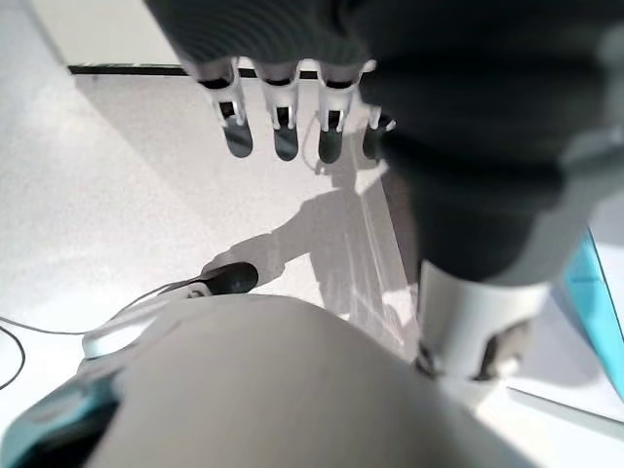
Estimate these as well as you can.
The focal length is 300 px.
Relative to the camera, is the surface at (392, 236) farther off than the surface at (520, 374)?
Yes
The surface at (16, 152) or the surface at (190, 90): which one is nearer the camera?
The surface at (16, 152)
Depth estimate for the surface at (328, 254), please. Round it. Write numbers in words.
Seventy-two centimetres
Estimate the distance between the camera and the surface at (260, 208). Round it. Write numbers in words.
Seventy centimetres
From this vantage point, how far off is the surface at (140, 98)? Round it. Write numbers in words.
Sixty-seven centimetres
Now find how far the surface at (520, 374) is from the surface at (328, 254). Round it. Write numbers in words.
Forty-two centimetres
